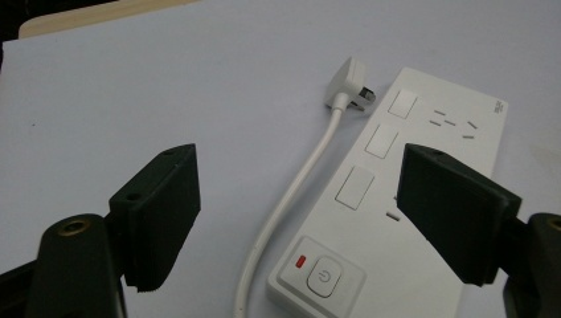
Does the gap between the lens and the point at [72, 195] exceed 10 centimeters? Yes
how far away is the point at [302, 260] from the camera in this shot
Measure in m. 0.149 meters
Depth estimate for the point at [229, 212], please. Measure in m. 0.197 meters
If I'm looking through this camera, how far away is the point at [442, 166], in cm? 8.5 centimeters
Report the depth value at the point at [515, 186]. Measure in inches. 8.1 inches
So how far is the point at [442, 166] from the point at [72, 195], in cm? 23.3 centimeters
